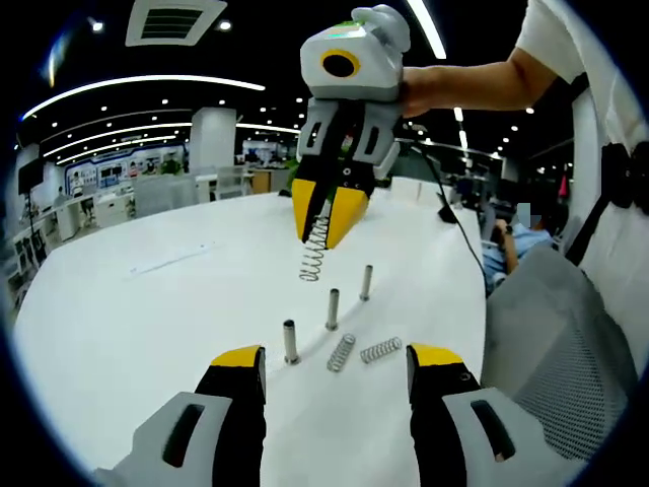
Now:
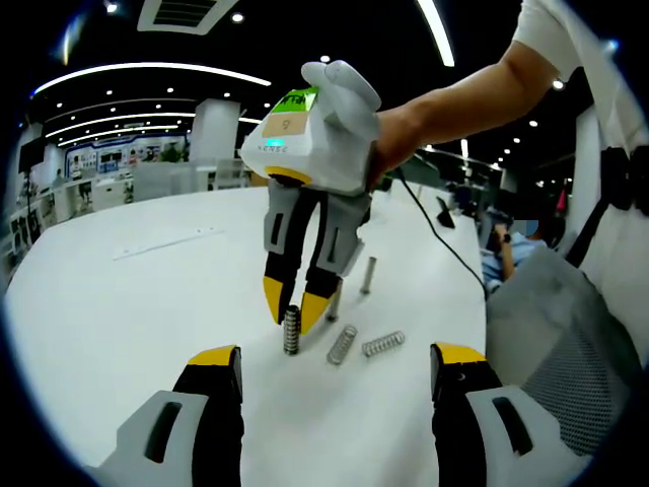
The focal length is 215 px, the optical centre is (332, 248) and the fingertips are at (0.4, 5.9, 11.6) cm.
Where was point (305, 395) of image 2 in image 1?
[306, 401]
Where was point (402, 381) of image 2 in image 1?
[398, 386]
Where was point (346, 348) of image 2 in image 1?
[345, 355]
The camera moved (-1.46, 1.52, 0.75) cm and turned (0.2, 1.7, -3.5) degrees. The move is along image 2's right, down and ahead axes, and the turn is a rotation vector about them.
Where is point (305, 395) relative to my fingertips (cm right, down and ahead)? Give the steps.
Same point in image 1: (306, 401)
Lens distortion: too large to triangulate
Depth ≈ 15.6 cm
Right of the camera ≈ -2.4 cm
Down from the camera ≈ 12.9 cm
Offset = (right, down, depth) - fingertips = (-2.4, 12.9, 15.6) - (0.4, 5.9, 11.6) = (-2.8, 7.0, 4.0) cm
Would closing now pinch that exact spot? no
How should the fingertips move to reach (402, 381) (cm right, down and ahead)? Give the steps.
Same point in image 1: (398, 386)
Lens distortion: too large to triangulate
Depth ≈ 17.8 cm
Right of the camera ≈ 7.0 cm
Down from the camera ≈ 13.5 cm
Offset = (right, down, depth) - fingertips = (7.0, 13.5, 17.8) - (0.4, 5.9, 11.6) = (6.6, 7.6, 6.2) cm
Would closing now pinch that exact spot? no
